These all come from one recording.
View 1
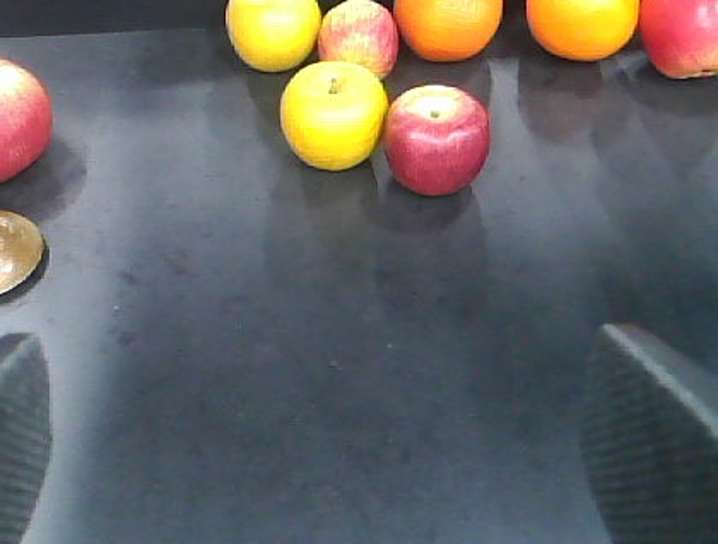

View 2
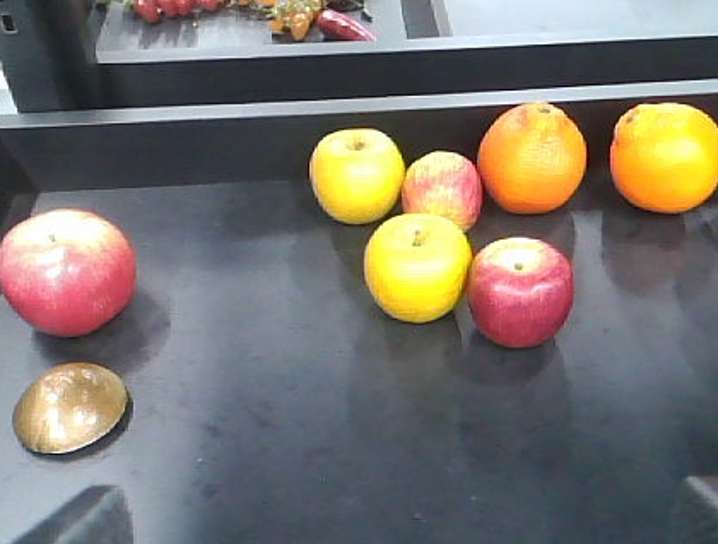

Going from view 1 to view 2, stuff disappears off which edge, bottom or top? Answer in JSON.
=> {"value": "bottom"}
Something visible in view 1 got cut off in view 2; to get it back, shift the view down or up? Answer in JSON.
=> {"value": "down"}
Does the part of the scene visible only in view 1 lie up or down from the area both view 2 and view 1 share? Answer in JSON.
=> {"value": "down"}
